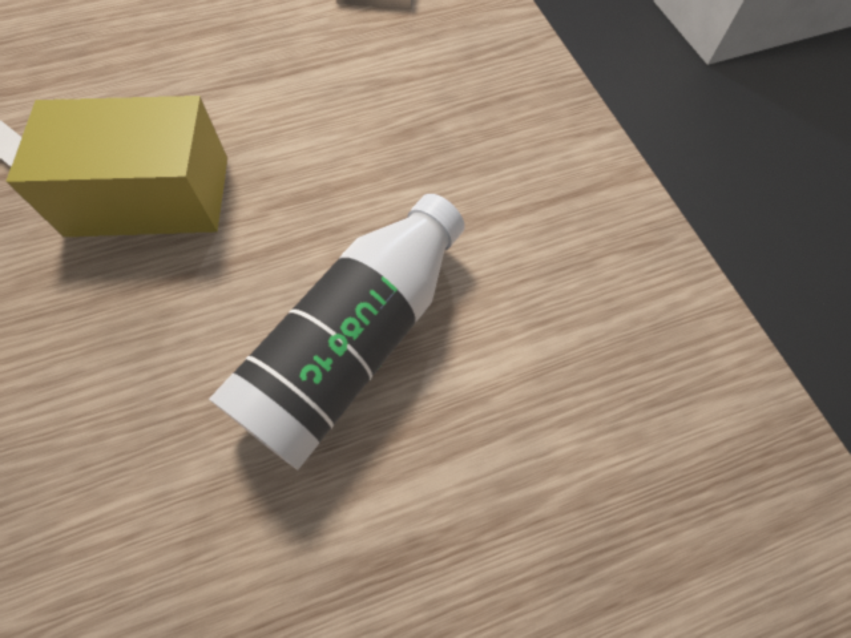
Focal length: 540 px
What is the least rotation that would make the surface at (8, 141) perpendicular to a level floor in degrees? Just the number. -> 90
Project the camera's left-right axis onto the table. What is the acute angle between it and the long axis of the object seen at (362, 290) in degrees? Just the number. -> 55
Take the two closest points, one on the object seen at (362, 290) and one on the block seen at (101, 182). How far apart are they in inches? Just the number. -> 3.4
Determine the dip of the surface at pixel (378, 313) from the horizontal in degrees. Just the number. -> 37
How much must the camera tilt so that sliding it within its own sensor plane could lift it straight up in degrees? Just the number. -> 64
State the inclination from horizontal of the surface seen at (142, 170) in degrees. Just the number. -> 2
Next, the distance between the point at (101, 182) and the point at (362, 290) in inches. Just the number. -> 6.1
